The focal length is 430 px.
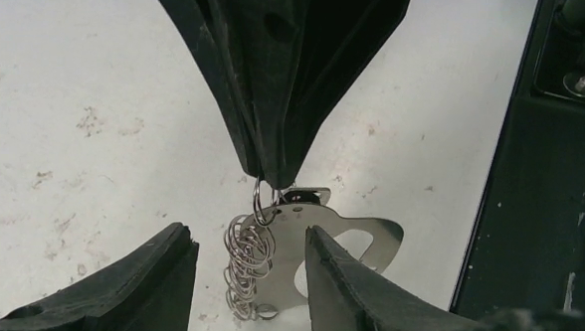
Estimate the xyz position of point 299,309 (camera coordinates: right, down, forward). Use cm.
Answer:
(0.5, 10.1, 29.8)

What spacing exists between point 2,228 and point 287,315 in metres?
0.253

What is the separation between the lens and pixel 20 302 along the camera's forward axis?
0.309 m

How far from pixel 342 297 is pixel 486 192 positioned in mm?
295

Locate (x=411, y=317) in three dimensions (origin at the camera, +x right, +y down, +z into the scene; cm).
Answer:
(1.9, 2.5, 7.1)

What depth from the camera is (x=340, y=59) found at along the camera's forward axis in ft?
0.461

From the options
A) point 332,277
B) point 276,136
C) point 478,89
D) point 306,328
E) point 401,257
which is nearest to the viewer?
point 332,277

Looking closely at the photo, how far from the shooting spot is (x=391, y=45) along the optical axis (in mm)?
437

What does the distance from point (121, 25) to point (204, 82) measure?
0.143 m

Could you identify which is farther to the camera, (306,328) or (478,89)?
(478,89)

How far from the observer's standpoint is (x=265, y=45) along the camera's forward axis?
10.6 cm

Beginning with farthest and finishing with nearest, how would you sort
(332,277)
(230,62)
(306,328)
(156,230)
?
(156,230) → (306,328) → (230,62) → (332,277)

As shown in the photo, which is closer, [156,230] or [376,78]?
[156,230]

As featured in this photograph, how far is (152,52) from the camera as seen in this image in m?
0.451

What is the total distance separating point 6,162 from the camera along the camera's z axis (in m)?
0.382

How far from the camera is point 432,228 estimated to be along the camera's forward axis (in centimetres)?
32.9

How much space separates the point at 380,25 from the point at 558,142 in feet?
0.956

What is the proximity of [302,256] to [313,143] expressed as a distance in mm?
191

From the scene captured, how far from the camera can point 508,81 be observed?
403mm

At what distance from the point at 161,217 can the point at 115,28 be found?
0.255 metres

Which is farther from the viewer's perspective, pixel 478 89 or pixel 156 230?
pixel 478 89

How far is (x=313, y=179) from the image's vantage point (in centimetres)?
35.6

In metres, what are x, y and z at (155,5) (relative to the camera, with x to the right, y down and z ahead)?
(-0.159, -0.185, 0.494)
